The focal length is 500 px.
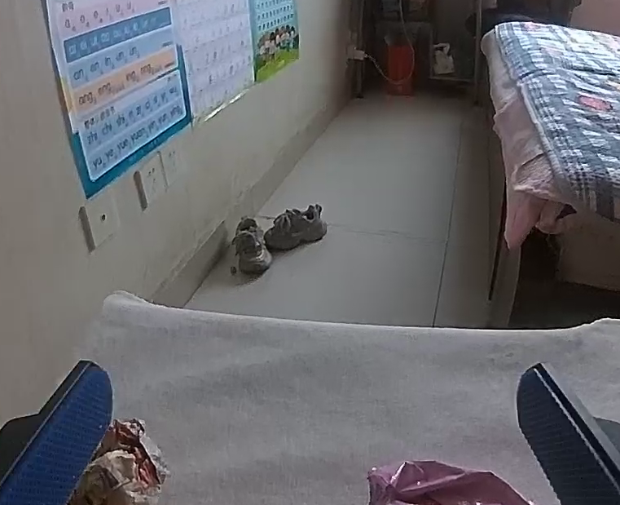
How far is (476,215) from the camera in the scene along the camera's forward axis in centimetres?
148.7

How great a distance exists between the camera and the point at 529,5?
2.298 meters

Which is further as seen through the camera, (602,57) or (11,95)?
(602,57)

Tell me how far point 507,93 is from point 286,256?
2.402ft

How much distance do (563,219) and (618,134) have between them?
0.294m

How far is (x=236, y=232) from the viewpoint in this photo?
135.9 cm

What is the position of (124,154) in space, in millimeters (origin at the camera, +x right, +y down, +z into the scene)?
(-368, -191, 933)

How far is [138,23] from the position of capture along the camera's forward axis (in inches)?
35.08

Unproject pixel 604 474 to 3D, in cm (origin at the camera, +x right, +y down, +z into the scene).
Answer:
(4.9, 3.8, 6.8)

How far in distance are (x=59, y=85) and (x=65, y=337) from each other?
44.5 cm

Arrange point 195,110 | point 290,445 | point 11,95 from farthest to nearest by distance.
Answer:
point 195,110 → point 11,95 → point 290,445

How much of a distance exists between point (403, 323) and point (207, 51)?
80.8cm

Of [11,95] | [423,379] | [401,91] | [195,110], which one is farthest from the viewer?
[401,91]

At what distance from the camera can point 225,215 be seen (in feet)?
4.592

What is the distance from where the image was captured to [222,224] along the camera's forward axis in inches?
54.03

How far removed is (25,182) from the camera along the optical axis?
27.54 inches

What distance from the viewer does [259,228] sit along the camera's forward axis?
137.3 cm

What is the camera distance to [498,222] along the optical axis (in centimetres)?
111.3

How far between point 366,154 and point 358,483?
167.7cm

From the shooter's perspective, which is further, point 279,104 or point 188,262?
point 279,104

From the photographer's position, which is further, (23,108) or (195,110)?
(195,110)

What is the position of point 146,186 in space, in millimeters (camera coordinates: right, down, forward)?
(-349, -139, 1025)

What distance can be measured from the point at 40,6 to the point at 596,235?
0.898m
